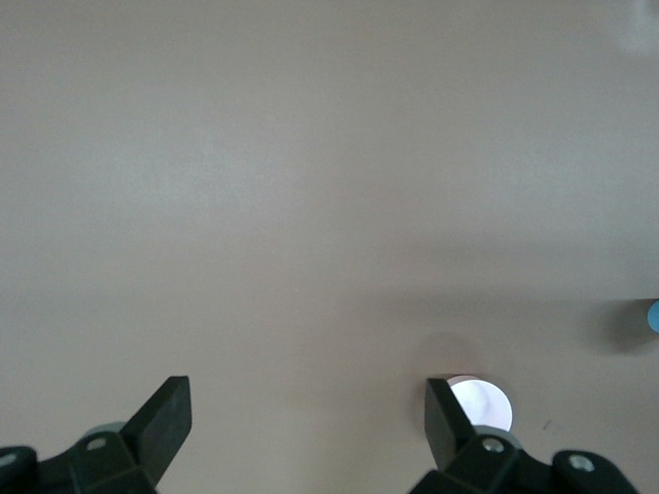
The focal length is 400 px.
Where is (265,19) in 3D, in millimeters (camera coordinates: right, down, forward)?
(-98, -339, 577)

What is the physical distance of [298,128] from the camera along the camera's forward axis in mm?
593

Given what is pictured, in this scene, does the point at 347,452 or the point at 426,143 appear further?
the point at 347,452

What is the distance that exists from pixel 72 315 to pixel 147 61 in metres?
0.408

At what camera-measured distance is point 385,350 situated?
62.6cm

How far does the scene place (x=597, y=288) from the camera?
0.614 meters

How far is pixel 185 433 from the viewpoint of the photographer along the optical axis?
0.145 meters

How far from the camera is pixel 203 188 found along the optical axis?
0.603 meters

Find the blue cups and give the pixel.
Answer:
(653, 316)

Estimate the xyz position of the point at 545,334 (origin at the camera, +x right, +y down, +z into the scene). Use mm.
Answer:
(333, 131, 622)

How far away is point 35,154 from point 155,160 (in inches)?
7.24

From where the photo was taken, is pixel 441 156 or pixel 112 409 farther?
pixel 112 409

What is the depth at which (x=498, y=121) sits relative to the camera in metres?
0.590

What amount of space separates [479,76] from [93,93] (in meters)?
0.573

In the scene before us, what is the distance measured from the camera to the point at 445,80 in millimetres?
584

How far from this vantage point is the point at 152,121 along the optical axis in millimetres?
593

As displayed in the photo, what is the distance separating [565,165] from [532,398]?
1.210 feet
